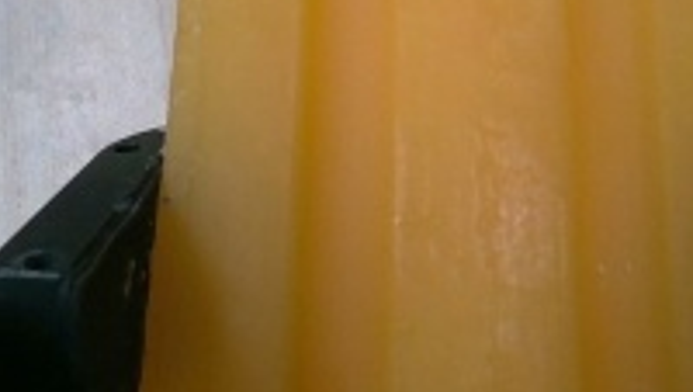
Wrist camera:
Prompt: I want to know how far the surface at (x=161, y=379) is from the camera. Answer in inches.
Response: approx. 3.1 in

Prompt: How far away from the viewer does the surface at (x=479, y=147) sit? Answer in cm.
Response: approx. 7.7 cm

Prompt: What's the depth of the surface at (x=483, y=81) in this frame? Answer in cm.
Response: approx. 7.8 cm

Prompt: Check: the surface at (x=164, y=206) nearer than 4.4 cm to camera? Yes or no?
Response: no

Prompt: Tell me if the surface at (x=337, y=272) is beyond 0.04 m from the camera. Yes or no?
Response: yes

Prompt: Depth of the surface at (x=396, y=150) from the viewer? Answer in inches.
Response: approx. 3.1 in

